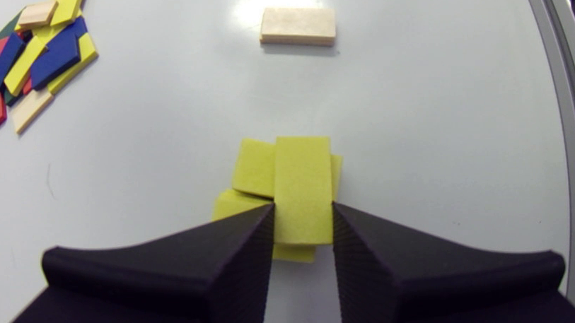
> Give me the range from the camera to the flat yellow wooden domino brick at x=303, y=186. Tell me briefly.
Somewhere near 0.137 m.
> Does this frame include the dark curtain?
No
